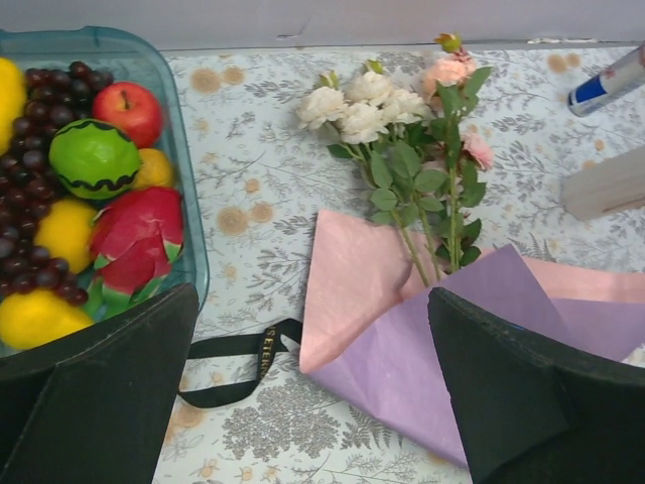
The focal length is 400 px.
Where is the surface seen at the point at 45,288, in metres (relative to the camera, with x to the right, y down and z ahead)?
(-0.272, 0.044, 0.395)

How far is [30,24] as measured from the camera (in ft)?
1.524

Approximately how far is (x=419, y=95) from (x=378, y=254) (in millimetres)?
266

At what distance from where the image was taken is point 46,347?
85 millimetres

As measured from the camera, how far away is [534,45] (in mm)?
695

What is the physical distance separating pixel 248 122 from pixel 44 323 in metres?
0.344

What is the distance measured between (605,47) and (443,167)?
1.604ft

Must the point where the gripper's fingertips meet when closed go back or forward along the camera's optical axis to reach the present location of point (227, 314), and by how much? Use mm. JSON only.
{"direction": "forward", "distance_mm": 347}

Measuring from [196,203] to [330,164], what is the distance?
0.212 m

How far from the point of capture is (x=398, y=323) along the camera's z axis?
531 millimetres

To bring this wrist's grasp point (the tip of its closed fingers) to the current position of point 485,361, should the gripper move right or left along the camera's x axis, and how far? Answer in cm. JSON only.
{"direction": "right", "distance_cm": 4.5}

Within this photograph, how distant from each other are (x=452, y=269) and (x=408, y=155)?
0.167 metres

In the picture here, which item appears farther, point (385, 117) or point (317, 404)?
point (385, 117)

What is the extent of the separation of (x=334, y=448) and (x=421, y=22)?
0.622 metres

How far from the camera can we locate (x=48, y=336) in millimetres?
394

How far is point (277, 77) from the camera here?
0.571 metres

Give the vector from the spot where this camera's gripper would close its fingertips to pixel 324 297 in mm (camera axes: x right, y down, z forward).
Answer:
(14, 51, 378)

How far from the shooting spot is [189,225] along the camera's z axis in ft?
1.397

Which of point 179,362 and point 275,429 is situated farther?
point 275,429

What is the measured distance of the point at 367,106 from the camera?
0.535 m

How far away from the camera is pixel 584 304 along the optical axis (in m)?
0.542

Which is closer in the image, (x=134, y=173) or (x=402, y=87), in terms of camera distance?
(x=134, y=173)

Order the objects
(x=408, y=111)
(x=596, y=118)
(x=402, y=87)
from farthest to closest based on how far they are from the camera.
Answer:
(x=596, y=118), (x=402, y=87), (x=408, y=111)

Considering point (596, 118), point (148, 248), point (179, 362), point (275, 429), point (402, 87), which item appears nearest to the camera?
point (179, 362)

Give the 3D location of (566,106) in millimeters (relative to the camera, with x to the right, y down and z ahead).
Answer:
(442, -244, 684)

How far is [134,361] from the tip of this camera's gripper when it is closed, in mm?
68

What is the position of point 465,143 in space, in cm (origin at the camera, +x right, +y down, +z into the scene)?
(20.9, -14.2, 54.7)
